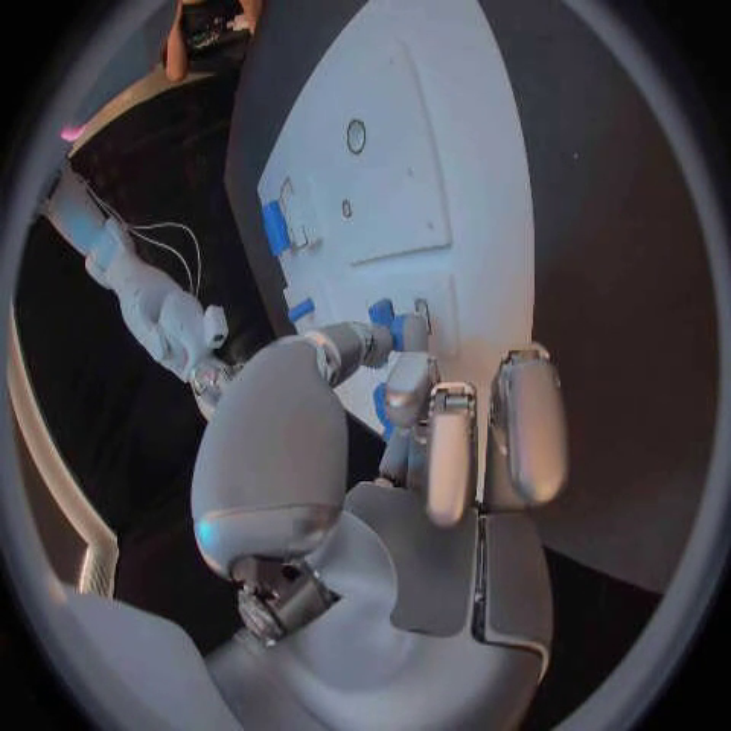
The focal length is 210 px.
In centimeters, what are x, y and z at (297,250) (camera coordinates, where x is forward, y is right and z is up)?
(27.1, -10.4, 13.3)

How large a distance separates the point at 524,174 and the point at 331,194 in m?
0.16

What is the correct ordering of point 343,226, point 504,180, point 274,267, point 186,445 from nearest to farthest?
point 504,180
point 343,226
point 274,267
point 186,445

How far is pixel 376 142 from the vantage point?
4.48 inches

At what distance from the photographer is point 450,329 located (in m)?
0.15

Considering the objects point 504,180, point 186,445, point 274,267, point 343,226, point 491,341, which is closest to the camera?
point 504,180

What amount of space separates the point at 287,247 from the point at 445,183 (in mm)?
234

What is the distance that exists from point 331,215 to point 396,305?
0.10 metres

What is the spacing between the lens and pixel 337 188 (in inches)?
6.33

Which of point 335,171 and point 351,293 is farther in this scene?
point 351,293

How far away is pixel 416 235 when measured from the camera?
0.13 m

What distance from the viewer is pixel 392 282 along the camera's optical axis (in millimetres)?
170

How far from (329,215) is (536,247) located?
181 mm

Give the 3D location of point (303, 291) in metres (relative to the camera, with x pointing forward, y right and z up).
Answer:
(0.308, -0.103, 0.093)

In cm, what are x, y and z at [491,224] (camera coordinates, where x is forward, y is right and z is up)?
(9.8, 7.1, 6.6)

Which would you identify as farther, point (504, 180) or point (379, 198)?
point (379, 198)

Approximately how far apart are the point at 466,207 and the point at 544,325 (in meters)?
0.07

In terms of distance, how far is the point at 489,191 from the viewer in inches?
3.52

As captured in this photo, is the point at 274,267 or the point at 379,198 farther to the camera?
the point at 274,267

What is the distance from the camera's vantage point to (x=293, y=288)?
33.6cm

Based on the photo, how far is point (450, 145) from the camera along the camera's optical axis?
90 mm

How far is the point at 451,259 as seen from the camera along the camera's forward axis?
4.96 inches

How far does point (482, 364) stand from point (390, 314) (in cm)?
8.3
